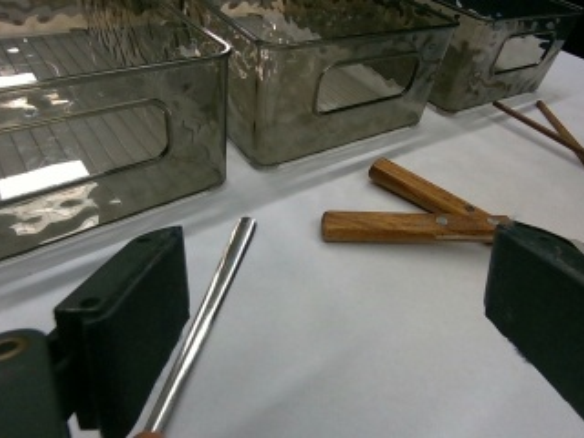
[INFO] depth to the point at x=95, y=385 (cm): 6.5
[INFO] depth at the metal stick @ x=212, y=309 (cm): 17.0
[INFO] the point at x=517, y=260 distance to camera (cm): 8.4
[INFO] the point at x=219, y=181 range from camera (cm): 22.4
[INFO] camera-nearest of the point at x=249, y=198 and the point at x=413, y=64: point at x=249, y=198
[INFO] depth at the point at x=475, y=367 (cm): 16.2
